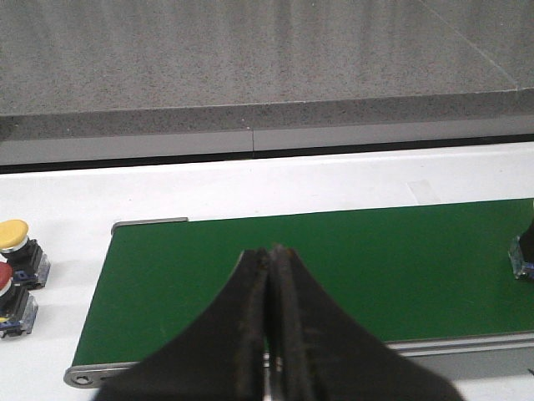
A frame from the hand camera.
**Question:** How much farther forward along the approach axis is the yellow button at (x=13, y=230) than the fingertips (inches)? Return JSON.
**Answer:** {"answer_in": 11.1}

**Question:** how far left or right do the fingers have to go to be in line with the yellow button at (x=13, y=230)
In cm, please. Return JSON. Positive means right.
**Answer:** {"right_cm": -25.2}

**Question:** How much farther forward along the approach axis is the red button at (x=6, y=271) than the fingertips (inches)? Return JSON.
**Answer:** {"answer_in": 9.2}

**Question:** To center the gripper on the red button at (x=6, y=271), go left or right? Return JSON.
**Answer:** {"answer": "left"}

